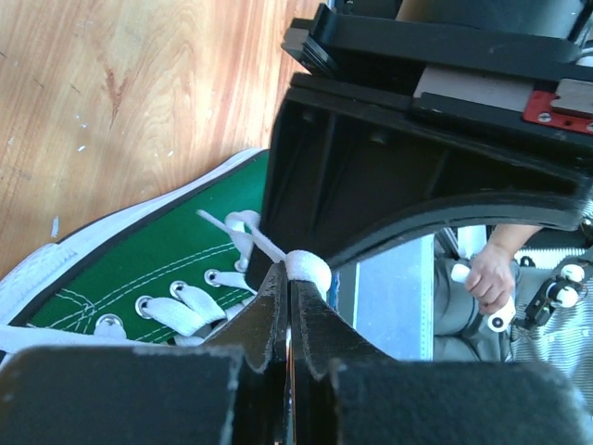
Question: Is it the spot at <174, 111> or the spot at <57, 404> that's closer to the camera?
Answer: spot at <57, 404>

Question: need distance the spot at <393, 237> to the spot at <93, 307>
I need it in mm.
Answer: 112

Question: the camera and the spot at <93, 307> less than 200 millimeters apart?
Answer: yes

